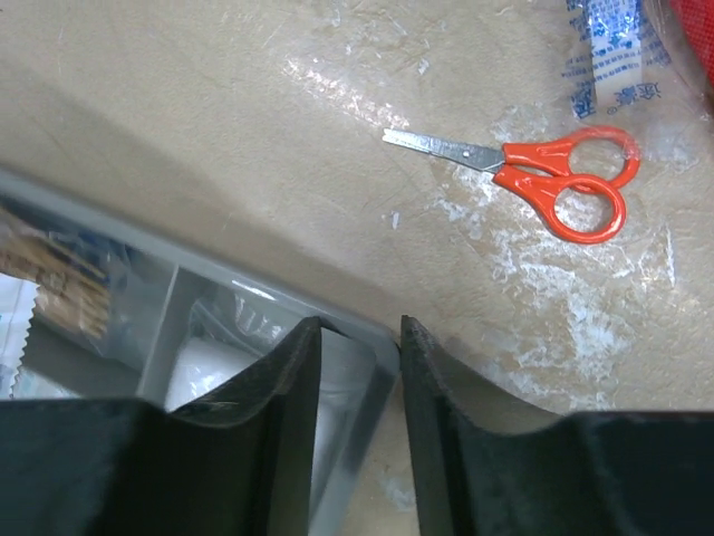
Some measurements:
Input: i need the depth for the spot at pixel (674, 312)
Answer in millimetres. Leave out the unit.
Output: 157
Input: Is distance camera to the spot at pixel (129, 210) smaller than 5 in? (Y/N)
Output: N
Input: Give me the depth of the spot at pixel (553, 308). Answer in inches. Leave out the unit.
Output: 6.5
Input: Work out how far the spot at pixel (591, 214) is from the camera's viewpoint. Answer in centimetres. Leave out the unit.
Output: 15.9
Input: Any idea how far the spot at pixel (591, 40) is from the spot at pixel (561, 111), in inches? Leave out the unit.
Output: 1.2
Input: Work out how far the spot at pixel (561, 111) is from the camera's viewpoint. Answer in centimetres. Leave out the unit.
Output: 15.7
